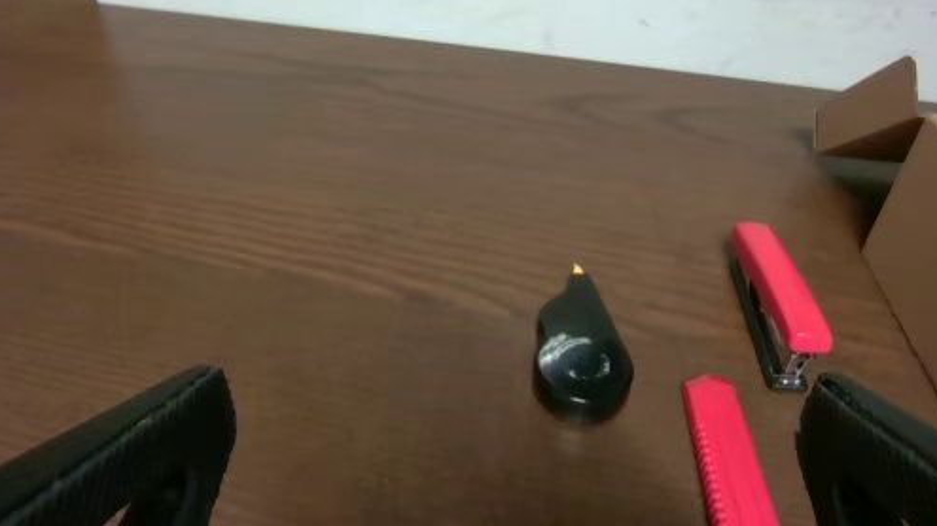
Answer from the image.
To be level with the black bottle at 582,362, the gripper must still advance 5.7 in.
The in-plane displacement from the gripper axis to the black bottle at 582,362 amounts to 1.2 in right and 4.8 in down.
